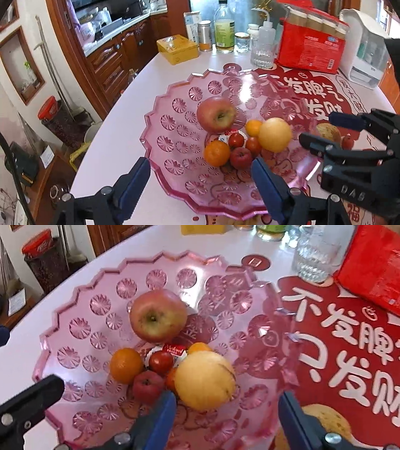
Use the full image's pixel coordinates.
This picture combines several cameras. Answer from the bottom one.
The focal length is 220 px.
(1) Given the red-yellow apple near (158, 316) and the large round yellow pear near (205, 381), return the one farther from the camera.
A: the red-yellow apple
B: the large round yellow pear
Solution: A
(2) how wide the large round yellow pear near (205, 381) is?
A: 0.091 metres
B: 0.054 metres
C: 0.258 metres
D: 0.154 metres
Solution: B
